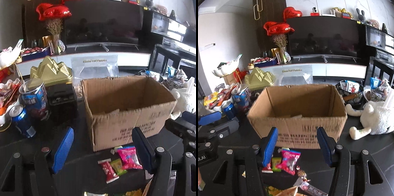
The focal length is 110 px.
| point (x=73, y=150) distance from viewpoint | 28.5 centimeters |
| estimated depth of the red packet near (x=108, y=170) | 22.3 centimeters |
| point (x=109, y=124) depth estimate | 21.0 centimeters |
